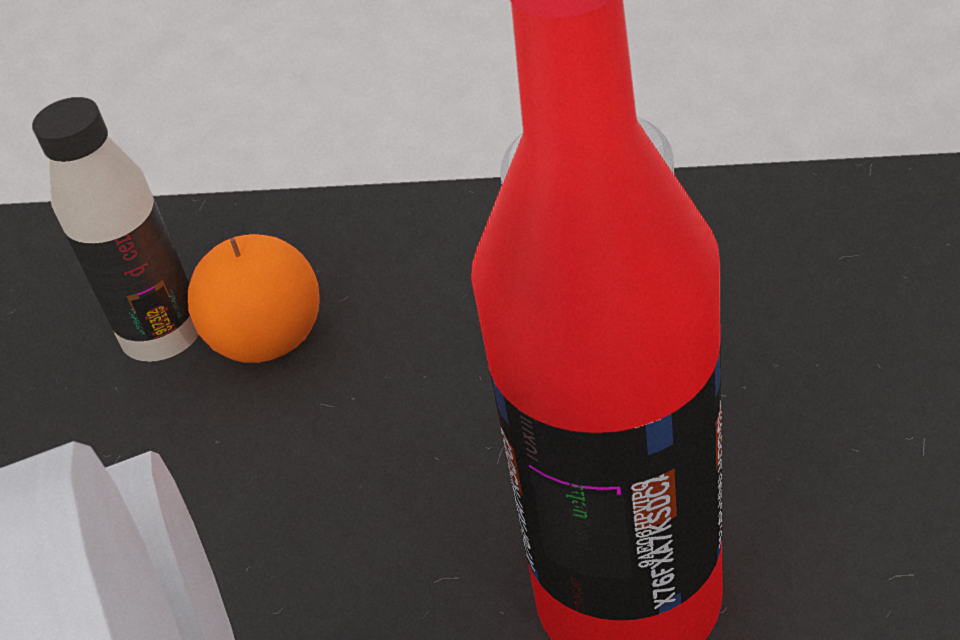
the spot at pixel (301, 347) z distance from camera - 656 millimetres
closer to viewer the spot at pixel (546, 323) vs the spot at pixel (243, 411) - the spot at pixel (546, 323)
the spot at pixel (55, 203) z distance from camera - 599 millimetres
